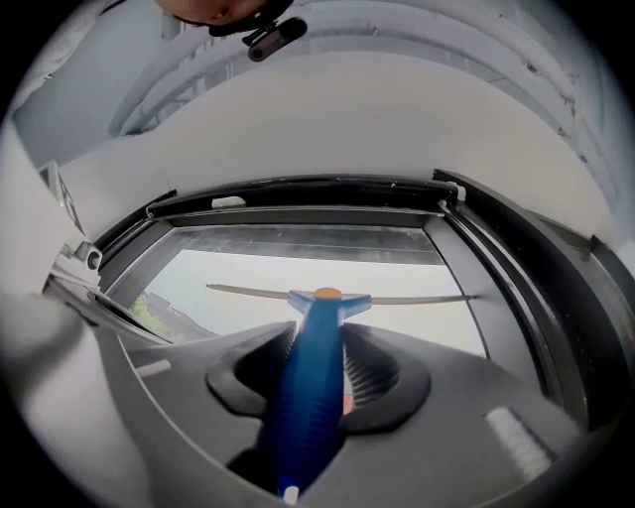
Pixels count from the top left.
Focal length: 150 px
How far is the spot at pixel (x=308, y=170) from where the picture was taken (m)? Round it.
0.34 meters.
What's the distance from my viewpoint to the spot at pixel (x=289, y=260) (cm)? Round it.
About 24 centimeters.
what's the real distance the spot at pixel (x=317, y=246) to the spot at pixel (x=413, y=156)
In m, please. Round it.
The distance is about 0.30 meters.
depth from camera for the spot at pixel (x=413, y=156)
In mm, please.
Somewhere near 277 millimeters.
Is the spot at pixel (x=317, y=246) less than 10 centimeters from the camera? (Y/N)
N
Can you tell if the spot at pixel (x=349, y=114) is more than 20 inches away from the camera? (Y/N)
N
